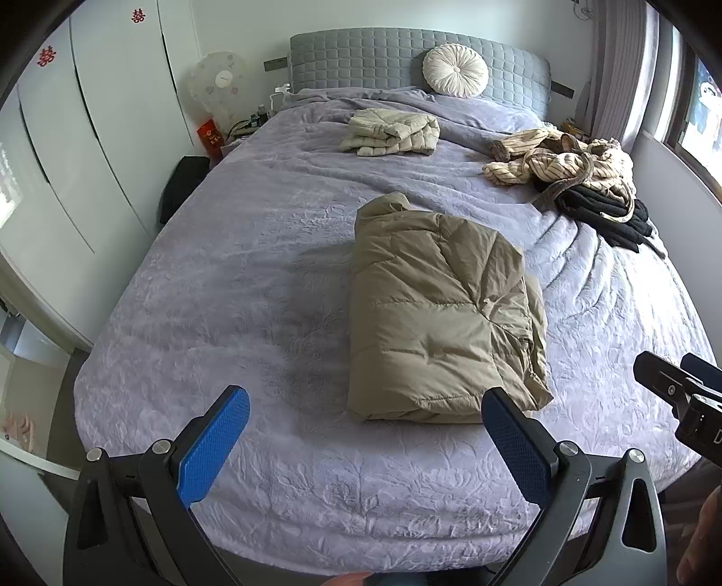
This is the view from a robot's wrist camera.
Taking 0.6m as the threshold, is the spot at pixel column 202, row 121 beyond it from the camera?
Yes
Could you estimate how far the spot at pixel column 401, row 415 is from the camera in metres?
Around 0.330m
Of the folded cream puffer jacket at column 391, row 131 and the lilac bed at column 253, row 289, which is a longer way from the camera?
The folded cream puffer jacket
